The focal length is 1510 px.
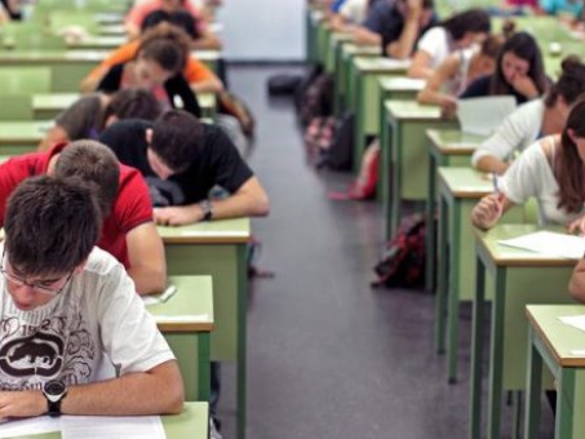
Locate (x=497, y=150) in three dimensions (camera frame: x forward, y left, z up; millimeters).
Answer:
(5796, -784, 264)

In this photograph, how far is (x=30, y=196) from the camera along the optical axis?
293 centimetres

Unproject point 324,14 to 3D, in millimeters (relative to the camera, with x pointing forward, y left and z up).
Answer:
(14450, -308, 1955)

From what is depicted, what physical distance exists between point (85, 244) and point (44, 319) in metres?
0.34

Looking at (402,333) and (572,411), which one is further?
(402,333)

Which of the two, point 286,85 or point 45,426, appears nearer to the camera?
point 45,426

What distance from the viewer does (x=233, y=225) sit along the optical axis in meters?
5.04

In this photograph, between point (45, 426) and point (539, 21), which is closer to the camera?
point (45, 426)

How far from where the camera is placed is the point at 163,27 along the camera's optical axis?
7.68 metres

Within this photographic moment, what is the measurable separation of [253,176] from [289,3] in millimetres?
12558

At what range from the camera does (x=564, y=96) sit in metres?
5.45

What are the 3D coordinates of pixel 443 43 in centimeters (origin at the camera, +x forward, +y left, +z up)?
(853, -85, 99)

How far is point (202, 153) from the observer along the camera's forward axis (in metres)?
5.02

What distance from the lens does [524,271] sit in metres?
4.54

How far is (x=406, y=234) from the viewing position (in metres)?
6.97

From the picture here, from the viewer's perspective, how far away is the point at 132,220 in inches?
162

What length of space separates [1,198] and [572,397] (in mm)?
1616

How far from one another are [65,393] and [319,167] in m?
7.24

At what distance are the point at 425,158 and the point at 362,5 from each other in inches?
211

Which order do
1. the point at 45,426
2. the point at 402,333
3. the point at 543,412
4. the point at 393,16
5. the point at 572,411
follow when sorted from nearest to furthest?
1. the point at 45,426
2. the point at 572,411
3. the point at 543,412
4. the point at 402,333
5. the point at 393,16

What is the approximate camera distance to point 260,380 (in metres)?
5.66

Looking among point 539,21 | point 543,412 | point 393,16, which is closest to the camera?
point 543,412

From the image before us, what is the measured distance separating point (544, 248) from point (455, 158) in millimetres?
1780
